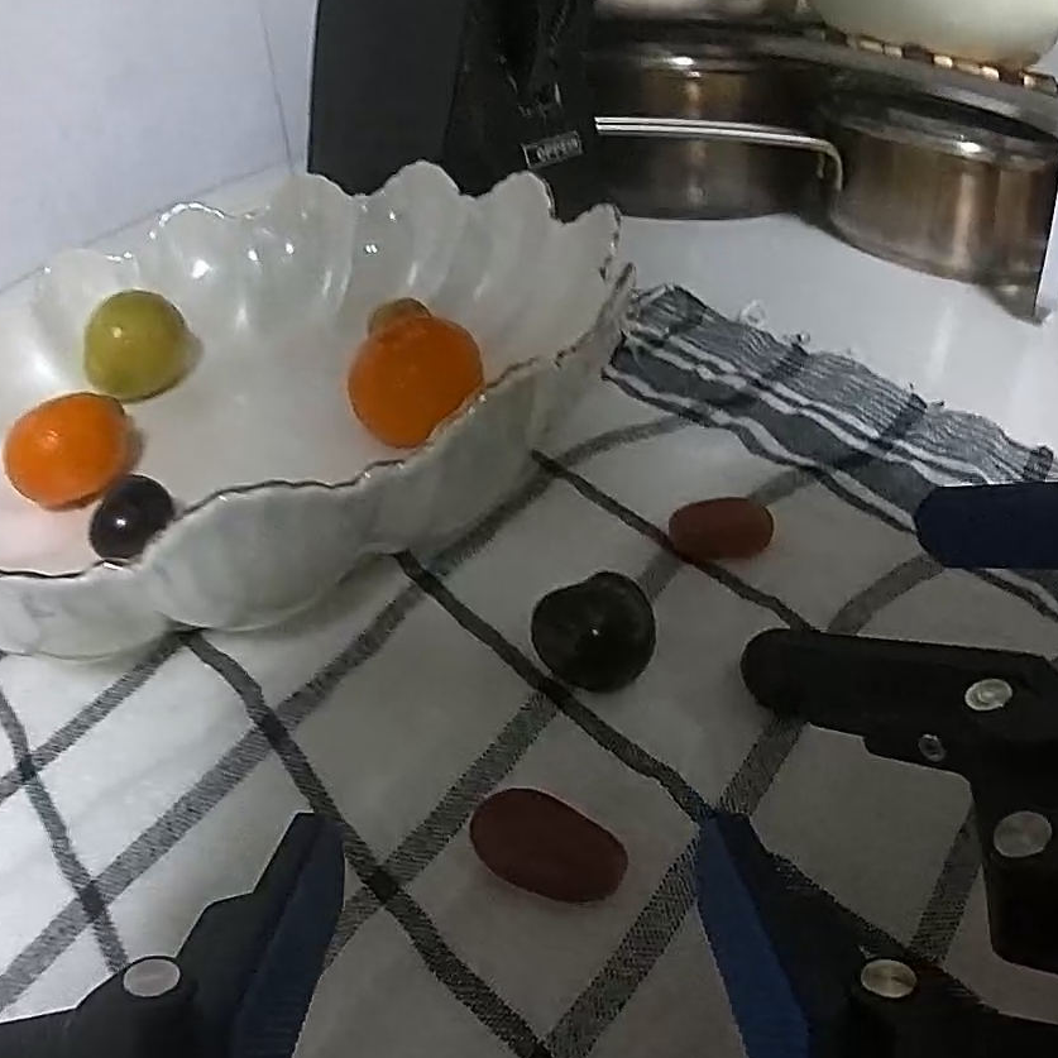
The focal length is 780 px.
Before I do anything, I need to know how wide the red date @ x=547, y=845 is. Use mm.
About 19 millimeters.
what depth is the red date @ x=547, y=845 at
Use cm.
About 14.7 centimeters.
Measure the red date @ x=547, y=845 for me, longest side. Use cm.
About 3.2 centimeters.
